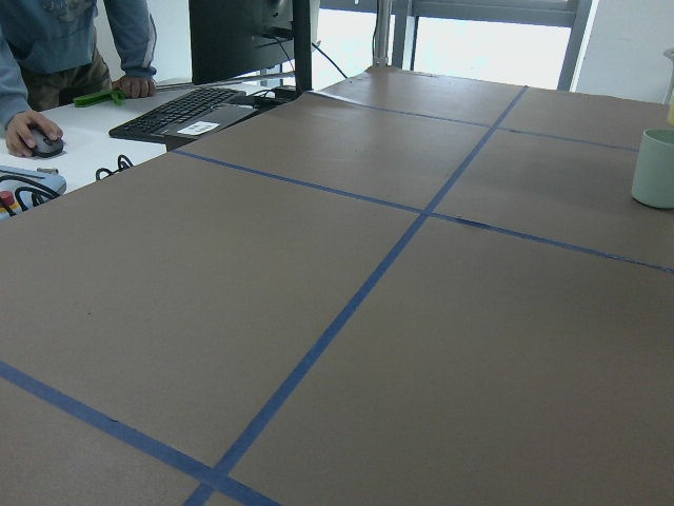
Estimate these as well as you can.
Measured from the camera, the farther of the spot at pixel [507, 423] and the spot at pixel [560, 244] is the spot at pixel [560, 244].
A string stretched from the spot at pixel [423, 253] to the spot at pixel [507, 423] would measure 8.6in.
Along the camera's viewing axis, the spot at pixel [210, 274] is 18.4in out.
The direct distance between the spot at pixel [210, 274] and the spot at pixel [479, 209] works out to 13.3in.
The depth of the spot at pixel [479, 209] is 23.8in.
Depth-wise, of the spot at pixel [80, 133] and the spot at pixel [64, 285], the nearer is the spot at pixel [64, 285].
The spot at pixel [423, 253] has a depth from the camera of 20.2in.
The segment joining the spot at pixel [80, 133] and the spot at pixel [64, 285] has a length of 31.7in.
